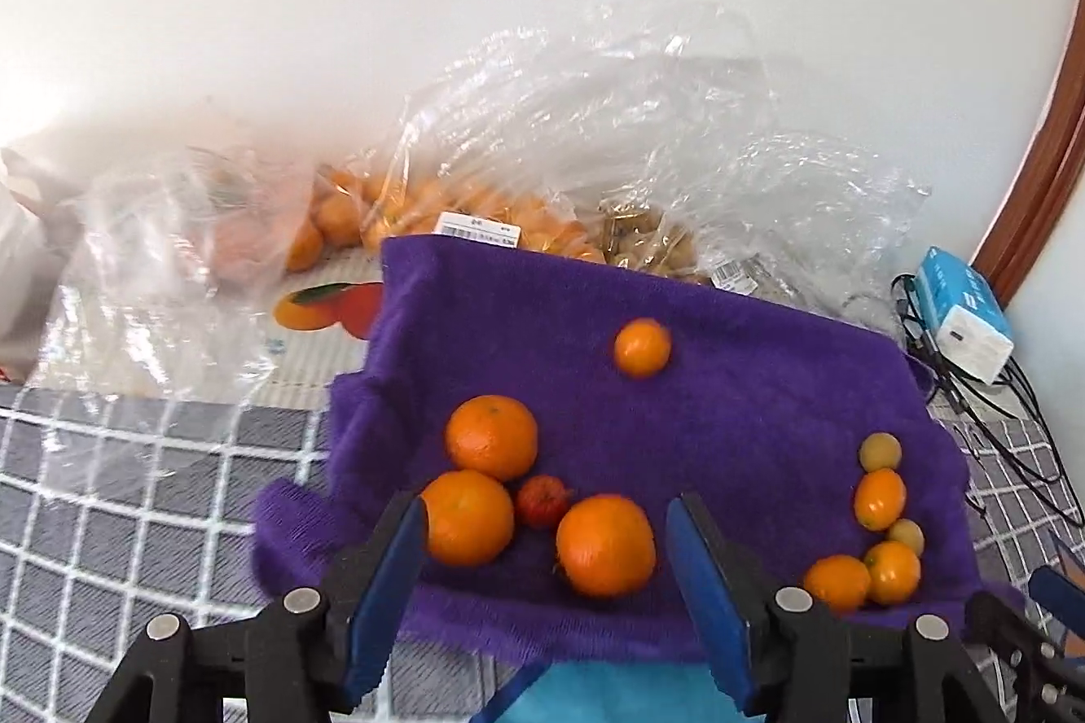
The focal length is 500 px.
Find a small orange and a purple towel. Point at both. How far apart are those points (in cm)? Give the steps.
Small orange: pixel (472, 512), depth: about 18.5 cm
Purple towel: pixel (757, 417), depth: about 27.8 cm
Offset across the image: about 15.5 cm
Depth offset = 27.8 - 18.5 = 9.3 cm
Total distance = sqrt(offset across the image^2 + depth offset^2) = sqrt(15.5^2 + 9.3^2) = 18.1 cm
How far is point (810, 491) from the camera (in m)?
0.25
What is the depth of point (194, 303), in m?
0.22
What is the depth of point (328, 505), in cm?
16.5
